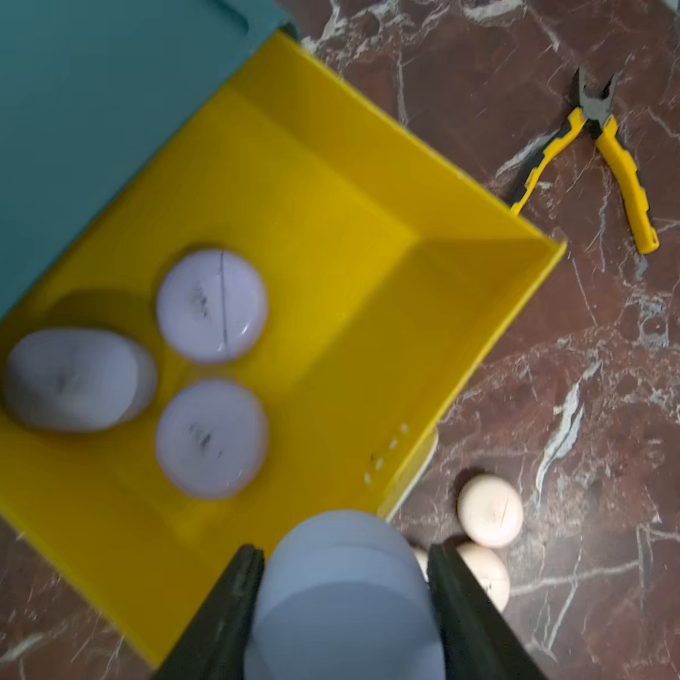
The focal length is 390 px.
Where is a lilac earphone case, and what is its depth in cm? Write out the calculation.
Pixel: (343, 600)
Endpoints: (257, 598), (431, 598)
Apparent span = 431 − 257 = 174 px
Physical span ≈ 3.5 cm
Distance = focal length × physical span ÷ apparent span = 390 × 3.5 ÷ 174 = 7.8 cm
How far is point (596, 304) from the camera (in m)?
0.343
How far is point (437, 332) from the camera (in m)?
0.192
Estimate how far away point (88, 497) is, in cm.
15.5
